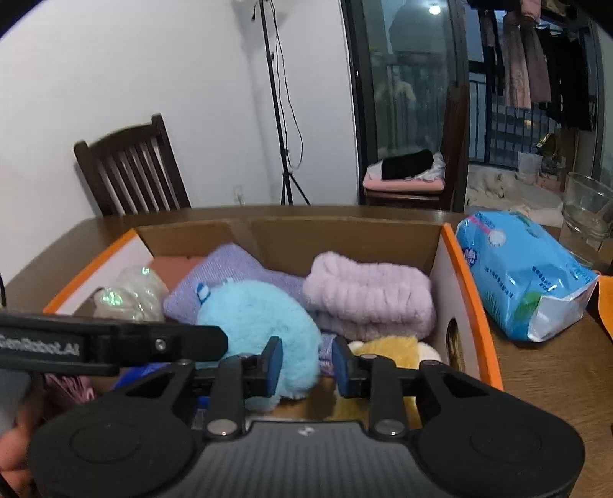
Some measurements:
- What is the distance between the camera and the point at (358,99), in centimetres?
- About 138.5 centimetres.
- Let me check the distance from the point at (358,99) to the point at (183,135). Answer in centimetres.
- About 98.7 centimetres.
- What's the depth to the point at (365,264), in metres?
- About 0.222 metres.
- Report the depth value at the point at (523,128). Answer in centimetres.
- About 212.6 centimetres.
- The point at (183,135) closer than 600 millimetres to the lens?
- No.
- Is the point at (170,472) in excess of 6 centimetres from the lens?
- No.
